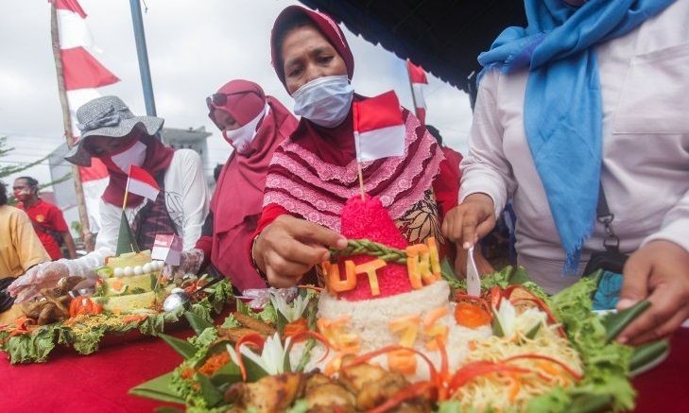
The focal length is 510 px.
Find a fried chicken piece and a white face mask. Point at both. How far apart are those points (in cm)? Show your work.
Fried chicken piece: at (360, 375), depth ≈ 70.3 cm
White face mask: at (324, 100), depth ≈ 127.1 cm
Gap in the image plane ≈ 50.7 cm
Depth gap = 127.1 - 70.3 = 56.8 cm
Distance = √(gap in the image plane² + depth gap²) = √(50.7² + 56.8²) = 76.1 cm
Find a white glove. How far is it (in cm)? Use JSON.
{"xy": [37, 280], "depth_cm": 149.8}
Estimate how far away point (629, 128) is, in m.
0.973
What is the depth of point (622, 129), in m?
0.980
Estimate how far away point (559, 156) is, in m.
1.047
